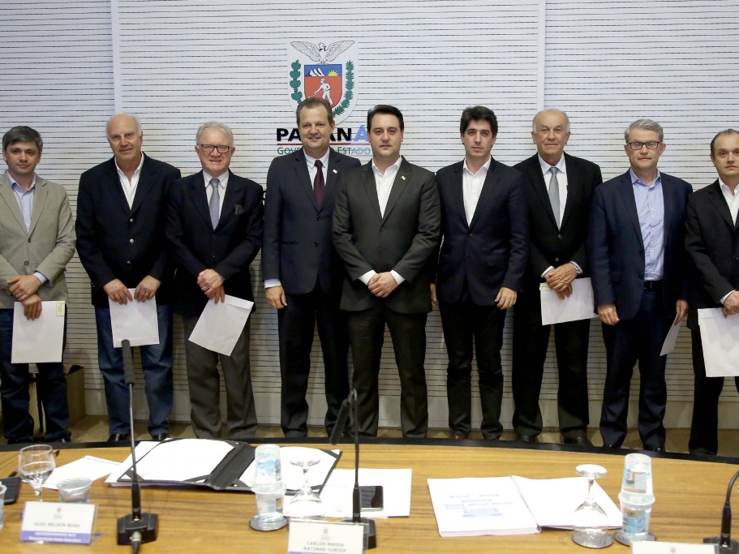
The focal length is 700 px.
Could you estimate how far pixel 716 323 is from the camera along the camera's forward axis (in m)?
3.67

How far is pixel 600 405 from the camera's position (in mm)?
4601

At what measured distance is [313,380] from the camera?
4744mm

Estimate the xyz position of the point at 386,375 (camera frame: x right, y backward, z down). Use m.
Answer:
(0.12, -4.69, 0.66)

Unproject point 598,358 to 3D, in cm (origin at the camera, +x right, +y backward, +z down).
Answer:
(150, -457, 54)

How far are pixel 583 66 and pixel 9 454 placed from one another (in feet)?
12.6

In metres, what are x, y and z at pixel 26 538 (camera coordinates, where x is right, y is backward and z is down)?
(-0.80, -1.63, 0.61)

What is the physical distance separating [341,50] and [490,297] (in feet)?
6.19

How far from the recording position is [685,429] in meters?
4.55

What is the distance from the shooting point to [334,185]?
3.99 metres

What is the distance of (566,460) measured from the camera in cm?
205

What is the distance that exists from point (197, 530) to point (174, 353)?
3.26 m

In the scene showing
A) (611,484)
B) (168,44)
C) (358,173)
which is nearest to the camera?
(611,484)

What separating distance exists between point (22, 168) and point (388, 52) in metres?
2.32

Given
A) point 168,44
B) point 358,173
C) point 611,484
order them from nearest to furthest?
point 611,484 < point 358,173 < point 168,44

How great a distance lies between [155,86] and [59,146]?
81 cm

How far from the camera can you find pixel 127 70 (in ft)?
15.2

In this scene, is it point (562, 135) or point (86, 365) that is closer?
point (562, 135)

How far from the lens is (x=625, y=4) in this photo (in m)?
4.35

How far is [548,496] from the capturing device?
180 cm

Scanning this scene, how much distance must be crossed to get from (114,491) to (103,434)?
114 inches

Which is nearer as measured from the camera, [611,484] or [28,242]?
[611,484]
